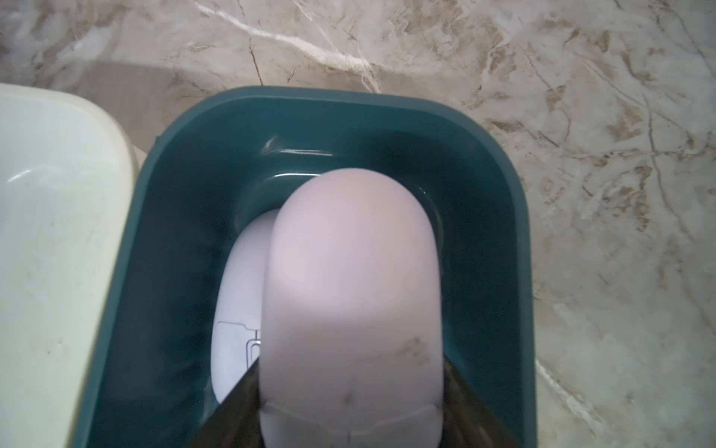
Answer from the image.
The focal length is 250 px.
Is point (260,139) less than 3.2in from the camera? No
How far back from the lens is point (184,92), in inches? ~7.3in
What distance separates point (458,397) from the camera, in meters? ~0.073m
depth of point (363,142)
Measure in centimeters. ~13.5cm
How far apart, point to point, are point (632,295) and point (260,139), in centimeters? ~24.3cm
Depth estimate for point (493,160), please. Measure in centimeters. ~10.6cm
